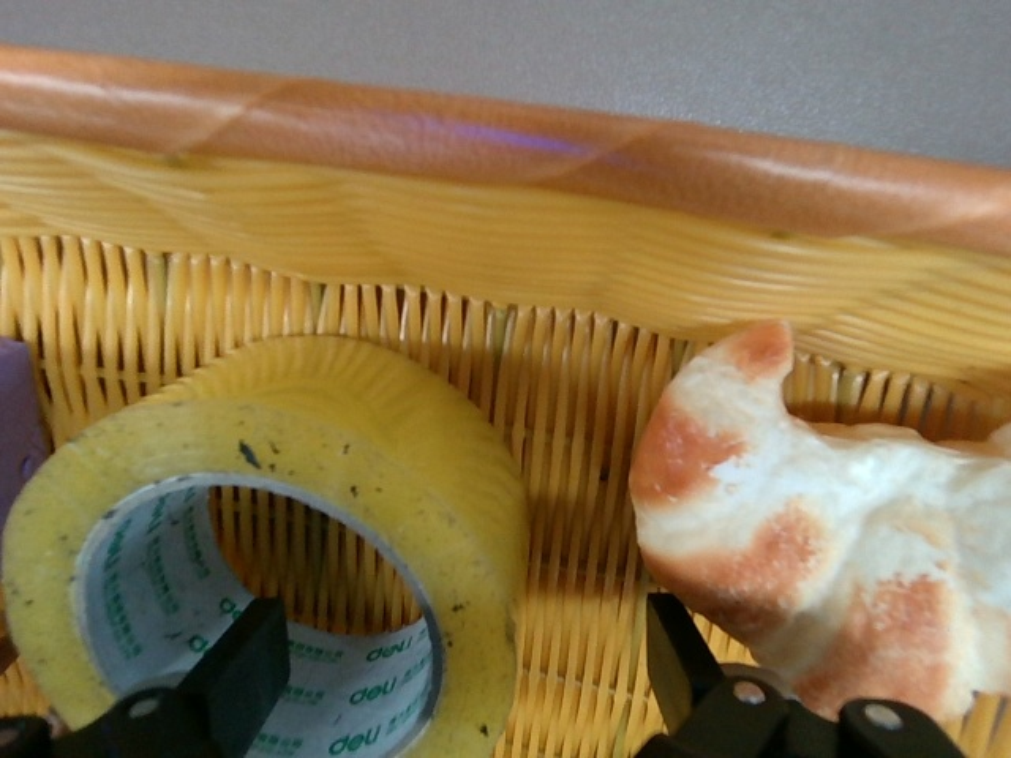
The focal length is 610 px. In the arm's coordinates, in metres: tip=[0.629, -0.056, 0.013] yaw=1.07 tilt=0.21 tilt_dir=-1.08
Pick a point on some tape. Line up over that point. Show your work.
Tape: pixel (397, 472)
Going straight down, the gripper lands at: (468, 604)
Gap right in the image ≈ -0.005 m
Gap up in the image ≈ 0.055 m
Image right, in the arm's axes = (cos(yaw), sin(yaw)) = (cos(1.07), sin(1.07)) = (0.480, 0.877)
Image up, in the arm's axes = (-sin(yaw), cos(yaw)) = (-0.877, 0.480)
Move = gap right × image right + gap up × image up = -0.005 × (0.480, 0.877) + 0.055 × (-0.877, 0.480) = (-0.051, 0.022) m
Goal = tip + move = (0.629, -0.056) + (-0.051, 0.022) = (0.578, -0.034) m
Length of the move = √((-0.051)² + 0.022²) = 0.056 m
Already lined up (within 0.02 m)? 0.056 ≥ 0.02, so no
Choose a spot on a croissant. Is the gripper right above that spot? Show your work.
Croissant: pixel (820, 536)
Going straight down, the gripper lands at: (468, 604)
Gap right in the image ≈ 0.074 m
Gap up in the image ≈ 0.043 m
Image right, in the arm's axes = (cos(yaw), sin(yaw)) = (cos(1.07), sin(1.07)) = (0.480, 0.877)
Image up, in the arm's axes = (-sin(yaw), cos(yaw)) = (-0.877, 0.480)
Move = gap right × image right + gap up × image up = 0.074 × (0.480, 0.877) + 0.043 × (-0.877, 0.480) = (-0.002, 0.086) m
Goal = tip + move = (0.629, -0.056) + (-0.002, 0.086) = (0.627, 0.030) m
Length of the move = √((-0.002)² + 0.086²) = 0.086 m
Lined up (within 0.02 m)? 0.086 ≥ 0.02, so no
